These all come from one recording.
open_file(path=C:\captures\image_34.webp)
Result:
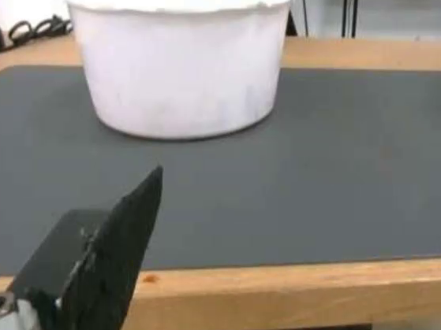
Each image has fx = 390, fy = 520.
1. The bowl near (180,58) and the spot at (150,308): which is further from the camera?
bowl near (180,58)
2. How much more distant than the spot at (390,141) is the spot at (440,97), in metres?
0.105
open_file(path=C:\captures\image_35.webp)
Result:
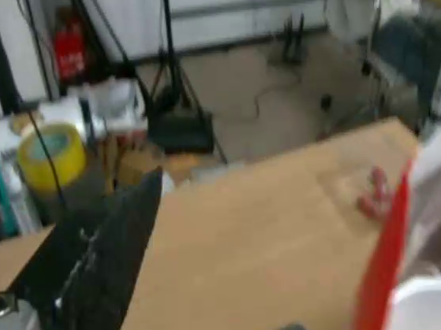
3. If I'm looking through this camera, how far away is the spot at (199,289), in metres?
0.512
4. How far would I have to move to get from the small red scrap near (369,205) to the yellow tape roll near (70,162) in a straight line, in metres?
0.626
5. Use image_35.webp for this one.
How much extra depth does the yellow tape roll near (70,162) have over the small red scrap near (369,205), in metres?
0.278
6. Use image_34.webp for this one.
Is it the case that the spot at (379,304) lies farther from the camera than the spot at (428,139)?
no
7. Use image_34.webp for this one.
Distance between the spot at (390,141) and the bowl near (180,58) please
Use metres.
0.208
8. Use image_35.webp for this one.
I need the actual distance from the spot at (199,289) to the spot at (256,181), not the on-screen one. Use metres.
0.200
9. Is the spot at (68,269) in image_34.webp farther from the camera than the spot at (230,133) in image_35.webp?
no
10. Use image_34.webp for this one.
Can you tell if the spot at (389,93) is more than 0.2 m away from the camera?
yes
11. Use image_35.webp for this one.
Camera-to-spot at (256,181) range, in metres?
0.658
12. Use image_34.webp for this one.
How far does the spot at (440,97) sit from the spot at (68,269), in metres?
0.500
